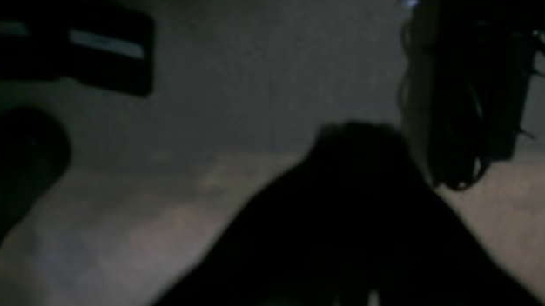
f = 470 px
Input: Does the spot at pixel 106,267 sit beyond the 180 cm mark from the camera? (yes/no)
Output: no
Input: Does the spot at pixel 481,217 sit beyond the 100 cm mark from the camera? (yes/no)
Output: no
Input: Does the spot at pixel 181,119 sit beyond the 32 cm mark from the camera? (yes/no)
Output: yes
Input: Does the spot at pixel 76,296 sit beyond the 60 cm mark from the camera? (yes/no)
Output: yes
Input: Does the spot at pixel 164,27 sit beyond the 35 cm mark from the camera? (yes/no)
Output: yes
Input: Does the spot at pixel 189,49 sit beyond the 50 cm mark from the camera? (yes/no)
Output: yes
